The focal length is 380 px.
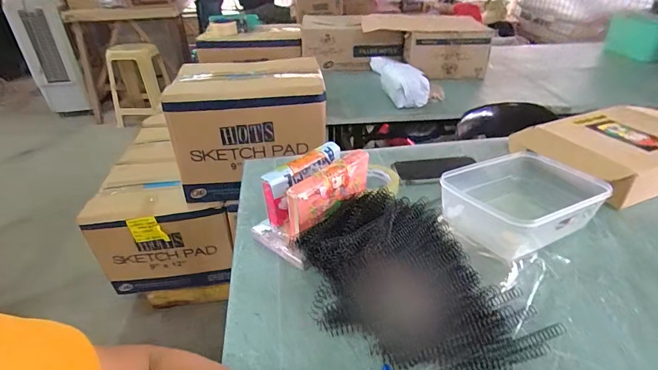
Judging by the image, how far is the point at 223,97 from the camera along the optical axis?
1151 millimetres

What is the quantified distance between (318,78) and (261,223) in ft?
2.349

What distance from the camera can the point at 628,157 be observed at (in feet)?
2.180

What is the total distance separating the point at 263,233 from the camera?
0.592m

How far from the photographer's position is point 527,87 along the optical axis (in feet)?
5.128

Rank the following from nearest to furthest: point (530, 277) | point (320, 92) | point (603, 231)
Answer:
point (530, 277) < point (603, 231) < point (320, 92)

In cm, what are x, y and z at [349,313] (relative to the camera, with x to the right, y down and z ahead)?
(2.5, 15.6, 46.3)

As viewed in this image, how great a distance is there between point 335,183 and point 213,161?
2.652 feet

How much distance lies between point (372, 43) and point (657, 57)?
140.6 centimetres

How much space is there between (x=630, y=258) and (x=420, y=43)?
1.302 meters

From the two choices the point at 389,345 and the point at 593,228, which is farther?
the point at 593,228

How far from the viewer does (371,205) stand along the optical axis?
548 millimetres

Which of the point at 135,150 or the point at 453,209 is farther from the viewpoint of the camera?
the point at 135,150

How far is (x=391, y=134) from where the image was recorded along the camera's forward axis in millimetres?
1427

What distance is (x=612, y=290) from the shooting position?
1.665 ft

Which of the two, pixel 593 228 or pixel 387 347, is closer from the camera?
pixel 387 347

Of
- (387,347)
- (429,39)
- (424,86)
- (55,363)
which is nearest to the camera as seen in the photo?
(55,363)

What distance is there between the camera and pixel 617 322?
465mm

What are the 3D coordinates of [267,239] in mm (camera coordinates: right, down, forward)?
(-94, 82, 579)

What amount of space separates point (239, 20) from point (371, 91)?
0.867 m

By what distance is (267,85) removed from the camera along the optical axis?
122.6cm

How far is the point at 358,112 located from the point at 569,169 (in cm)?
78.8

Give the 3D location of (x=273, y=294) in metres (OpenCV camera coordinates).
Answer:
(-0.074, 0.146, 0.508)
